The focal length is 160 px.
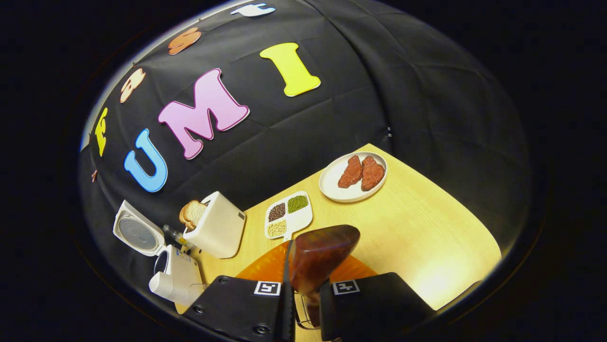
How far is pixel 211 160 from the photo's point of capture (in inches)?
22.56

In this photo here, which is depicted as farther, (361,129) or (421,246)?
(361,129)

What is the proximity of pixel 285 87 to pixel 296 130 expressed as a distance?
21.4 centimetres

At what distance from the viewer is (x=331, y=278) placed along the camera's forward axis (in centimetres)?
7.3

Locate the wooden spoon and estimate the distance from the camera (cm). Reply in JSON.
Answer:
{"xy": [319, 256], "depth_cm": 6.0}

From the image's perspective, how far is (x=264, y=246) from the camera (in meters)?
0.379

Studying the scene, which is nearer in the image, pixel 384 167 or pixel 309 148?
pixel 384 167

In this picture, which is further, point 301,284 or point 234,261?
point 234,261

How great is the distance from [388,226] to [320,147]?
0.486 metres

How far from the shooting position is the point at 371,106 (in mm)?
625

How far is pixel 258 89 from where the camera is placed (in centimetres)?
49.9

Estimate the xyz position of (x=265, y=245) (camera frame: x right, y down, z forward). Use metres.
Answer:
(-0.106, 0.224, 0.378)

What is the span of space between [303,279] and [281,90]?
0.642 meters

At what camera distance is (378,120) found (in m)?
0.664

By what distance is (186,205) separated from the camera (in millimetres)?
361

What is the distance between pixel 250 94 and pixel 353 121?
0.466 metres

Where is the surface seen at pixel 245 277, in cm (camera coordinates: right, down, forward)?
(-3.7, 7.3, 7.0)

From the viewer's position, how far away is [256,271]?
0.264 ft
